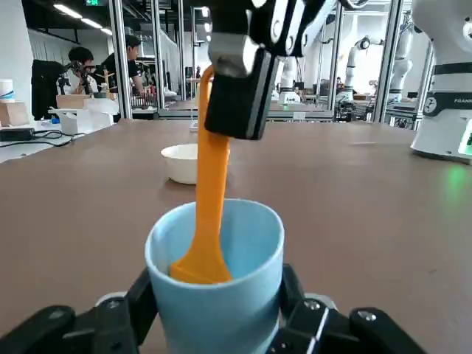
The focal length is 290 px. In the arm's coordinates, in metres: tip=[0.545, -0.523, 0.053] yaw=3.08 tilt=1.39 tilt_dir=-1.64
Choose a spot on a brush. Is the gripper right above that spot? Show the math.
Brush: pixel (206, 213)
Spot straight below the gripper: (224, 353)
Error right in the image ~ -0.006 m
Error up in the image ~ -0.016 m (measured parallel to the ground, though from here the point appears above the landing spot)
Image right, in the arm's axes = (cos(yaw), sin(yaw)) = (cos(3.08), sin(3.08)) = (-0.998, 0.062)
Image up, in the arm's axes = (-sin(yaw), cos(yaw)) = (-0.062, -0.998)
Move = error right * image right + error up * image up = -0.006 * (-0.998, 0.062) + (-0.016) * (-0.062, -0.998) = (0.007, 0.016) m
New position = tip + move = (0.545, -0.523) + (0.007, 0.016) = (0.552, -0.507) m
Length of the move = sqrt(0.007**2 + 0.016**2) = 0.017 m
Lined up (within 0.02 m)? 0.017 < 0.02, so yes
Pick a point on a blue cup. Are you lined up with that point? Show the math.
Blue cup: pixel (218, 294)
Spot straight below the gripper: (224, 353)
Error right in the image ~ 0.002 m
Error up in the image ~ -0.047 m (measured parallel to the ground, though from here the point appears above the landing spot)
Image right, in the arm's axes = (cos(yaw), sin(yaw)) = (cos(3.08), sin(3.08)) = (-0.998, 0.062)
Image up, in the arm's axes = (-sin(yaw), cos(yaw)) = (-0.062, -0.998)
Move = error right * image right + error up * image up = 0.002 * (-0.998, 0.062) + (-0.047) * (-0.062, -0.998) = (0.001, 0.047) m
New position = tip + move = (0.545, -0.523) + (0.001, 0.047) = (0.546, -0.476) m
Length of the move = sqrt(0.001**2 + 0.047**2) = 0.047 m
Lined up (within 0.02 m)? 0.047 >= 0.02, so no
